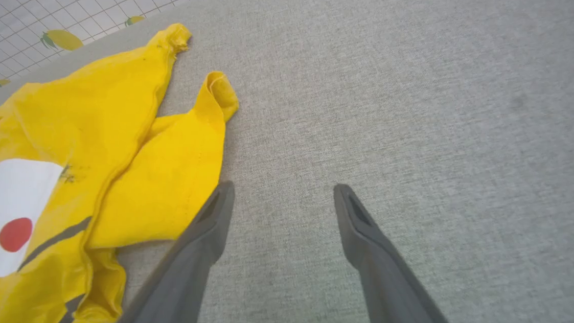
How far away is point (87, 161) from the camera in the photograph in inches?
5.82

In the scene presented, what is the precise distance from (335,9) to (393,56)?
0.07 metres

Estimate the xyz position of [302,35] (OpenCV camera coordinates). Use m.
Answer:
(0.012, -0.098, 0.197)

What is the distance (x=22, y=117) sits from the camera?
6.82 inches

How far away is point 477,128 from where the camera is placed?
13.5cm

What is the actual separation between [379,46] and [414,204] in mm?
112

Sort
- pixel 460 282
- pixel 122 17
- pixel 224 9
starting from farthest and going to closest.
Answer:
pixel 122 17 > pixel 224 9 > pixel 460 282

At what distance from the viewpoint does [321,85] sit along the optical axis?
168 mm

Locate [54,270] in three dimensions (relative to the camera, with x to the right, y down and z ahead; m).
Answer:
(-0.112, 0.052, 0.111)

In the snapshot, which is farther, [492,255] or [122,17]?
[122,17]

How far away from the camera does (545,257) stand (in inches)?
4.15

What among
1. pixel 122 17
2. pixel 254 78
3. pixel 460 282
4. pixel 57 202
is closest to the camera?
pixel 460 282

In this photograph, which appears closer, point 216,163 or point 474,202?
point 474,202

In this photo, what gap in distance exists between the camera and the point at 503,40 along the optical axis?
16.0 centimetres

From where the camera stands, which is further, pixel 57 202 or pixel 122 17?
pixel 122 17

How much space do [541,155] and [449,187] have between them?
48 millimetres

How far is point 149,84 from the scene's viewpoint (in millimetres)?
186

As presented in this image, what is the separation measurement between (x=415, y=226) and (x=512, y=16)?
16.4 centimetres

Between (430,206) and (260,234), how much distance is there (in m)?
0.08

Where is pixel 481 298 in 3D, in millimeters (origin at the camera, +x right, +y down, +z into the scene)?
(80, 56, 103)

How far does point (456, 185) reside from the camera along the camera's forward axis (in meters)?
0.12

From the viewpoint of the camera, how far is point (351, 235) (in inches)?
3.28

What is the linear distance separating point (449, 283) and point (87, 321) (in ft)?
0.57
